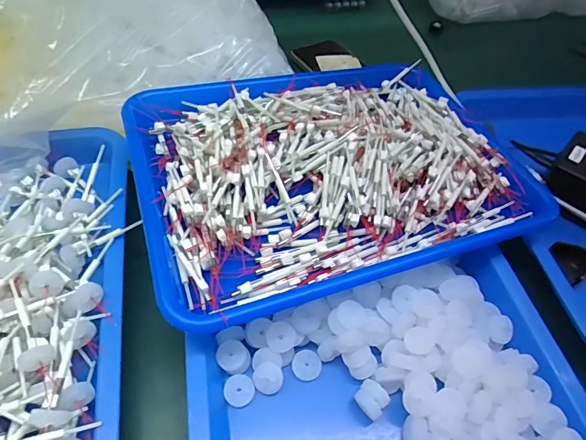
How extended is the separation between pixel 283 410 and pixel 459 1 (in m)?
0.59

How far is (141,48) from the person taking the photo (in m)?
0.42

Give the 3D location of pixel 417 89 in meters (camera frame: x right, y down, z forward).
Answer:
(0.131, -0.138, 0.436)

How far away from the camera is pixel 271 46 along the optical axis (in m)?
0.43

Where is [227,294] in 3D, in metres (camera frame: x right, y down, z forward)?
(-0.046, 0.052, 0.290)

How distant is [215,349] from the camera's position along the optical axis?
297 mm

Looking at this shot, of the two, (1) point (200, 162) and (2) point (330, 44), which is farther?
(2) point (330, 44)

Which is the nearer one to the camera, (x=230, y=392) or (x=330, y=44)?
(x=230, y=392)

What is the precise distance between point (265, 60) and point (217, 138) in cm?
12.5

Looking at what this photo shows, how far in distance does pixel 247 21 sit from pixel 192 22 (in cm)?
5.7

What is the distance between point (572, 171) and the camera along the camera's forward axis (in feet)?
1.30

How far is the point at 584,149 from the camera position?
392mm

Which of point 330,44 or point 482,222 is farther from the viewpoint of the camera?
point 330,44

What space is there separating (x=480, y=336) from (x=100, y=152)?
14.30 inches

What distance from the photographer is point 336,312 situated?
11.61 inches

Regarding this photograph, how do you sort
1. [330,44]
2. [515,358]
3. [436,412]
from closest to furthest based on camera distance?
[436,412] < [515,358] < [330,44]

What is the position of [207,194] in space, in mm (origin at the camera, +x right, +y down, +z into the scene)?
(-66, -19, 315)

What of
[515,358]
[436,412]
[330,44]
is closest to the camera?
[436,412]

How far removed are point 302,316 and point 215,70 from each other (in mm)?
255

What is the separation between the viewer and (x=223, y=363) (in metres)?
0.29

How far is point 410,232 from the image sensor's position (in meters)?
0.34

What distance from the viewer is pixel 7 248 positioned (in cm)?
29.5
